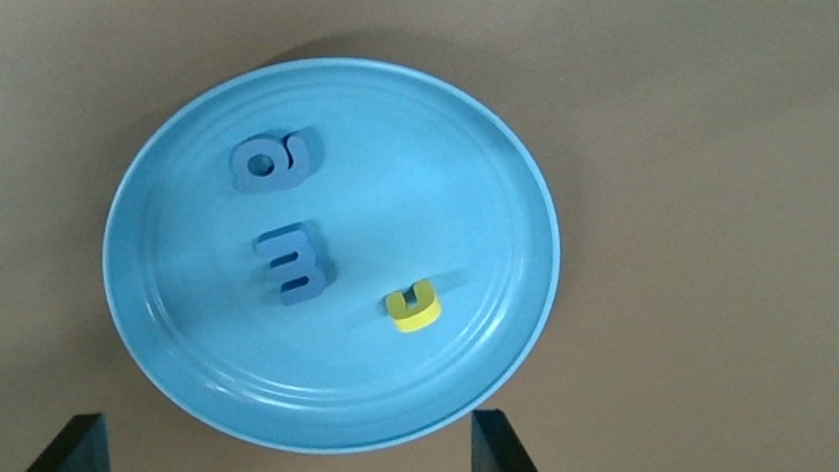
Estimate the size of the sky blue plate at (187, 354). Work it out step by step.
True size: about 19.5 cm
Edges: (102, 256), (560, 256)
Size in pixels = 560 - 102 = 458 px
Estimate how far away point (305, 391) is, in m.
0.316
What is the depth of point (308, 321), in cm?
30.3
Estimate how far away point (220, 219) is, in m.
0.279
